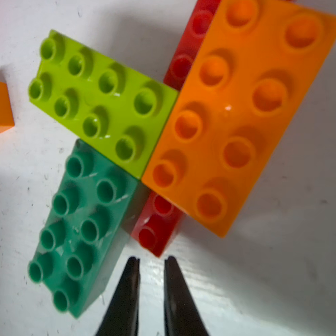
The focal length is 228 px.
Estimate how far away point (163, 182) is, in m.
0.076
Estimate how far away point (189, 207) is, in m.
0.072
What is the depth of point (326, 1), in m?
0.088
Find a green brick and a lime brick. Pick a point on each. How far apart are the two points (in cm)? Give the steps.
Green brick: at (81, 229), depth ≈ 8.6 cm
Lime brick: at (106, 104), depth ≈ 8.5 cm
Gap in the image plane ≈ 4.5 cm
Depth gap = 8.6 − 8.5 = 0.1 cm
Distance = √(gap in the image plane² + depth gap²) = √(4.5² + 0.1²) = 4.5 cm
